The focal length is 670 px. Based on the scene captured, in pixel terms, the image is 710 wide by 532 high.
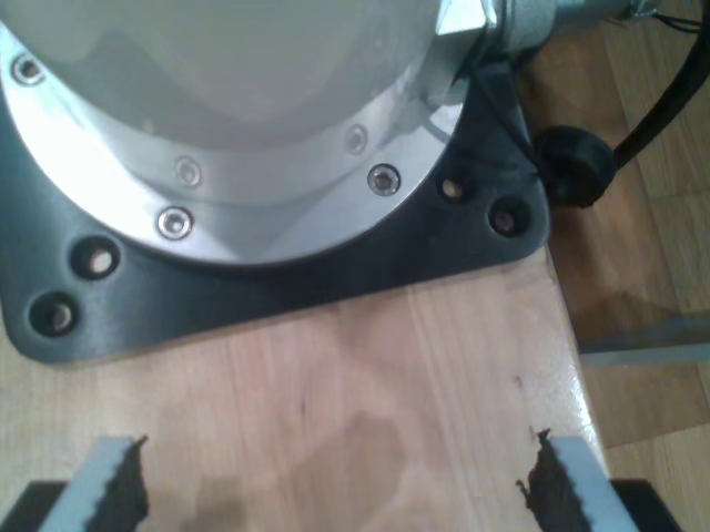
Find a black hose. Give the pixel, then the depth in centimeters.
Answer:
(670, 104), 29.3 centimeters

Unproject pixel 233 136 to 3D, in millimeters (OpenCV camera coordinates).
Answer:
(-18, -19, 98)

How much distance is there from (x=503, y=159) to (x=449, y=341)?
5.4 centimetres

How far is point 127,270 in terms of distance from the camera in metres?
0.177

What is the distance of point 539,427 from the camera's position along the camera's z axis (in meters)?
0.187

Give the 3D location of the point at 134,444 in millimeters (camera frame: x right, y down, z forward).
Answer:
(-40, 32, 124)

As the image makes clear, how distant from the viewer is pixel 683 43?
3.497 feet

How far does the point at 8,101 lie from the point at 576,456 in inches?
6.02

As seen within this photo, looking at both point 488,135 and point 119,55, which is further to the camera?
point 488,135

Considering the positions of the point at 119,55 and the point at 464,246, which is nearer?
the point at 119,55

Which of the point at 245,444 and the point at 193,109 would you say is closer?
the point at 193,109

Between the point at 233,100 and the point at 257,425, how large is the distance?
113 mm

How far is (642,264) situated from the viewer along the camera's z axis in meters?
0.988

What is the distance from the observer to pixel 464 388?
0.187 metres

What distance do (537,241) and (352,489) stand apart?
0.278 ft

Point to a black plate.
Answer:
(277, 289)

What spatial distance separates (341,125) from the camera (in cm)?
10.4

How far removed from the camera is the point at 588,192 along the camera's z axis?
196 millimetres

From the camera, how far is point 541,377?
0.189 metres
